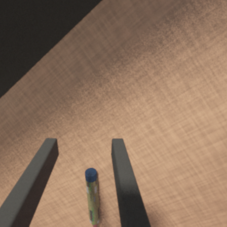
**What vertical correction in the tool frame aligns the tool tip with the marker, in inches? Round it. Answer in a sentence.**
In the wrist camera image, the vertical offset of the marker from the gripper's pointing line is 5 inches down.

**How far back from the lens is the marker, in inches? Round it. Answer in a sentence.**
The camera sees the marker at a depth of 7 inches.

